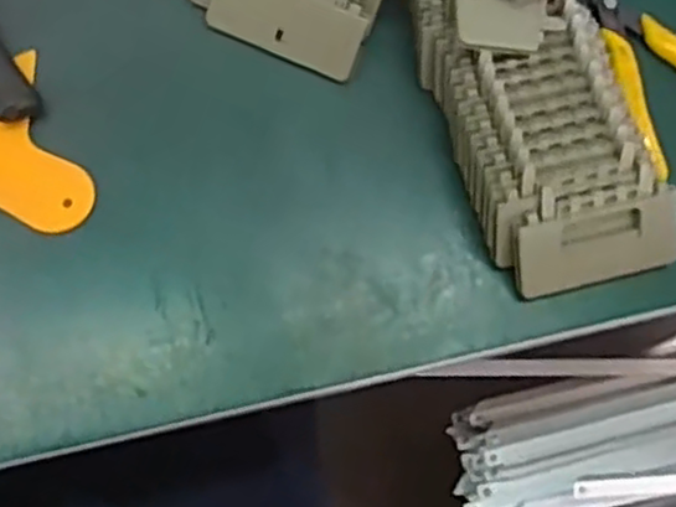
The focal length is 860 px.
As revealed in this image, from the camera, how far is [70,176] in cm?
43.5

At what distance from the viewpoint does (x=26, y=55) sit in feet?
1.474

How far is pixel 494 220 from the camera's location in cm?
42.5

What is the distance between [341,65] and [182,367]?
178mm

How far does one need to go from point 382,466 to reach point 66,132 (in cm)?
85.4

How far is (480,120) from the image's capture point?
0.427 m

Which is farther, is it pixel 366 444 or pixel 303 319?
pixel 366 444

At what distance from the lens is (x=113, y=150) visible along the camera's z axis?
44.7 centimetres

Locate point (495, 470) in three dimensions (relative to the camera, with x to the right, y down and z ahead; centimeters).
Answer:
(9.7, 13.1, 55.9)

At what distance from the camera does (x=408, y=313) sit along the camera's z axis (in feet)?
1.438

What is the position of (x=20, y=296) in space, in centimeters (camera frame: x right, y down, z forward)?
(-15.7, 2.0, 42.3)

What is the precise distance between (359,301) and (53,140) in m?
0.180

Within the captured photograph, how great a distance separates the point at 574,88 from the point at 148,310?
0.789ft

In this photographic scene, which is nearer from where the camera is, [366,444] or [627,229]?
[627,229]

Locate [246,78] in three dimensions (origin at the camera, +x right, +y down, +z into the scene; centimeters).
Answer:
(-5.2, -10.0, 47.7)

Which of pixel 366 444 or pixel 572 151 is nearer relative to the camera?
pixel 572 151

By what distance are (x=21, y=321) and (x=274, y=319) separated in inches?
4.84

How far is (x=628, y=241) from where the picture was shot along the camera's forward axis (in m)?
0.437

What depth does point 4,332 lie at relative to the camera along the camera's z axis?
41.7cm

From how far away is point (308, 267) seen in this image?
0.449 meters
